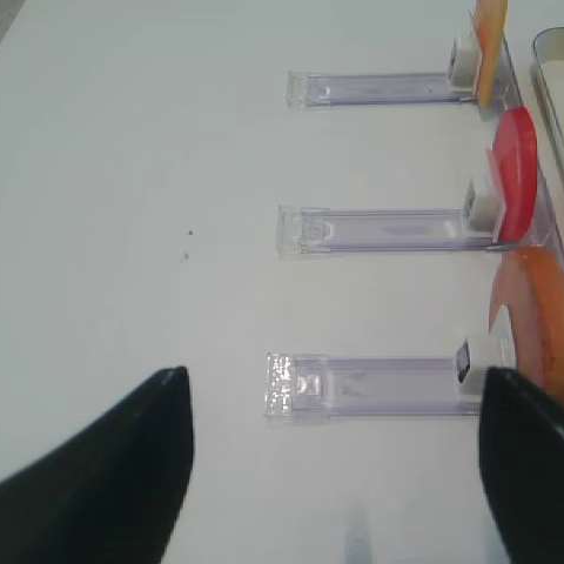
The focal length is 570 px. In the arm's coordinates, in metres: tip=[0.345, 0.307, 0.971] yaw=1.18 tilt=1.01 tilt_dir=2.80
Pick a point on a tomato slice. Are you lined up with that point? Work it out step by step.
Tomato slice: at (516, 176)
Where the gripper would land if lowered straight down: (359, 545)
Gap right in the image ≈ 0.093 m
Gap up in the image ≈ 0.173 m
Image right, in the arm's axes = (cos(yaw), sin(yaw)) = (cos(1.18), sin(1.18)) = (0.381, 0.925)
Image up, in the arm's axes = (-sin(yaw), cos(yaw)) = (-0.925, 0.381)
Move = gap right × image right + gap up × image up = 0.093 × (0.381, 0.925) + 0.173 × (-0.925, 0.381) = (-0.125, 0.152) m
New position = tip + move = (0.345, 0.307) + (-0.125, 0.152) = (0.220, 0.459) m
Distance to move = √((-0.125)² + 0.152²) = 0.197 m
Lined up (within 0.02 m)? 0.197 ≥ 0.02, so no
